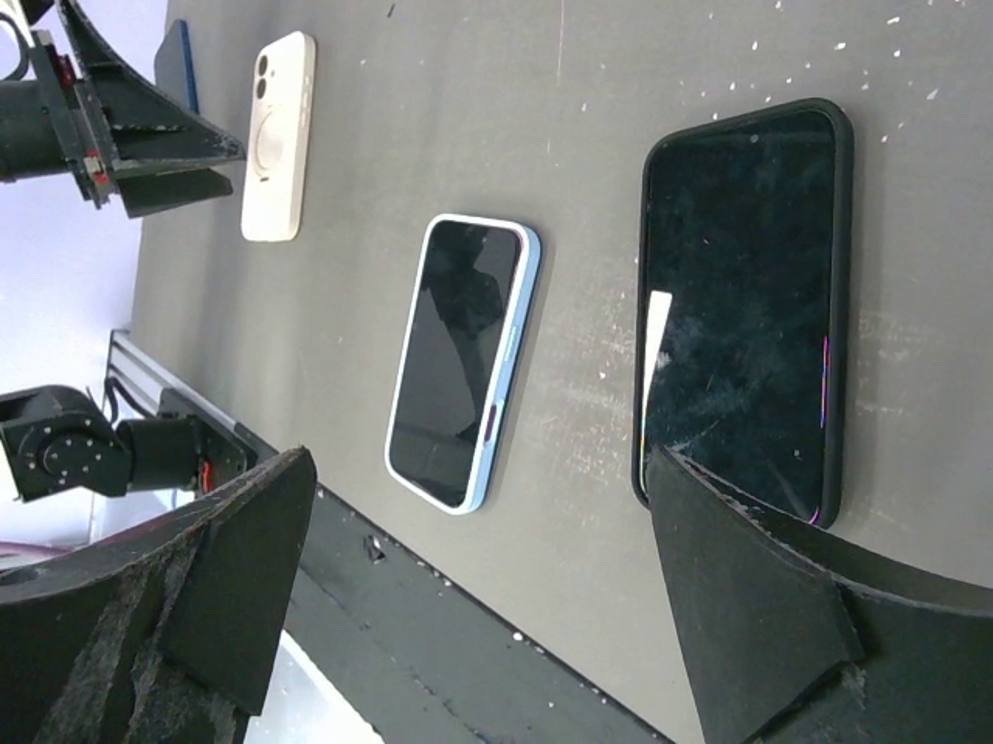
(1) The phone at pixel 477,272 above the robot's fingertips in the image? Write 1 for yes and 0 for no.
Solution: 1
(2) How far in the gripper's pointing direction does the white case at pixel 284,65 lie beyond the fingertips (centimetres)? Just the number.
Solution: 38.8
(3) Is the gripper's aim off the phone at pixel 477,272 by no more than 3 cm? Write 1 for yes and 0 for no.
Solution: 0
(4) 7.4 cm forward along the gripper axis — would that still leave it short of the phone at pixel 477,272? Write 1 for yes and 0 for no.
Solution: 1
